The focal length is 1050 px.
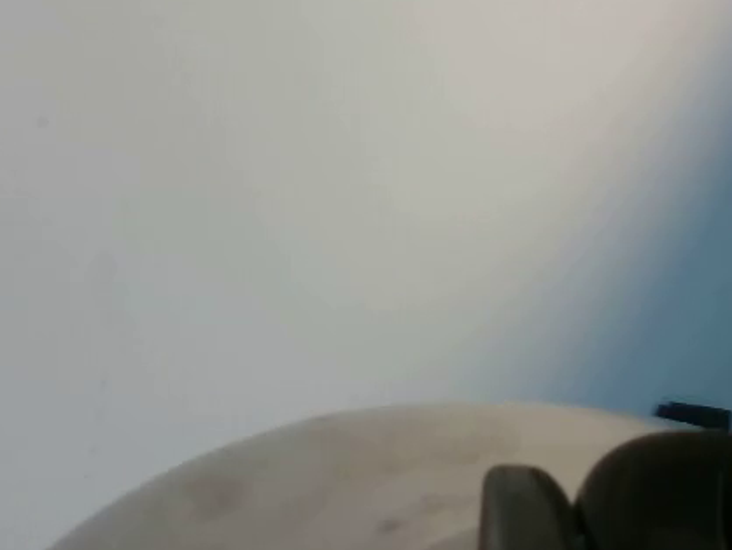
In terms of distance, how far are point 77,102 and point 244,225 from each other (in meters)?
0.091

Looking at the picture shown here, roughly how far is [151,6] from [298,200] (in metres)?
0.107

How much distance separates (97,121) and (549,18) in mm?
225

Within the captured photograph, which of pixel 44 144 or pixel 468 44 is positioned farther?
pixel 468 44

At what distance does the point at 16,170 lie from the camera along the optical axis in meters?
0.380

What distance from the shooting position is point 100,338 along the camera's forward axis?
0.423 metres

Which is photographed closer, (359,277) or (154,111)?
(154,111)

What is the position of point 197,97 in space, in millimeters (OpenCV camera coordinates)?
(-67, -70, 411)

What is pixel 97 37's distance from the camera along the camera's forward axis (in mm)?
381

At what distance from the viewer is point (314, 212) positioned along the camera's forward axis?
0.461 metres

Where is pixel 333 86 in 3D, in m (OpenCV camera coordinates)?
(-0.014, -0.080, 0.445)

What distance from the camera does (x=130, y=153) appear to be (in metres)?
0.403

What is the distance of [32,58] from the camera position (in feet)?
1.214

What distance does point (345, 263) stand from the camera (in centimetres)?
48.1

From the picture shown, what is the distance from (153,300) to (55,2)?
0.414ft

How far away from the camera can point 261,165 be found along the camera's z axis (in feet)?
1.438
